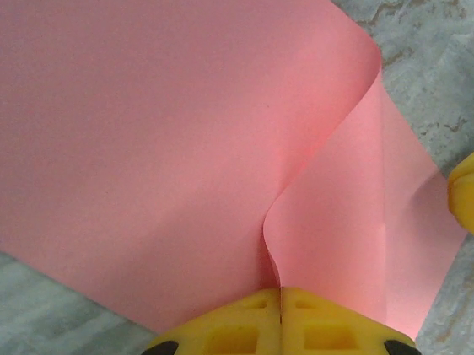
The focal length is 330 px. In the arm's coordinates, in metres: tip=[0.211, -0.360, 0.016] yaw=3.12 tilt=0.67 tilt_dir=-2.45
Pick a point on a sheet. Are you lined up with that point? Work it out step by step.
Sheet: pixel (169, 131)
Spot straight below the gripper: (274, 304)
Offset right in the picture ≈ -0.029 m
Offset up in the picture ≈ 0.047 m
Picture right, in the arm's axes = (cos(yaw), sin(yaw)) = (cos(3.12), sin(3.12)) = (-1.000, 0.022)
Picture up, in the arm's axes = (-sin(yaw), cos(yaw)) = (-0.022, -1.000)
Move = offset right × picture right + offset up × picture up = -0.029 × (-1.000, 0.022) + 0.047 × (-0.022, -1.000) = (0.028, -0.048) m
New position = tip + move = (0.211, -0.360) + (0.028, -0.048) = (0.239, -0.408) m
Length of the move = √(0.028² + (-0.048)²) = 0.056 m
Lined up (within 0.02 m)? 0.056 ≥ 0.02, so no
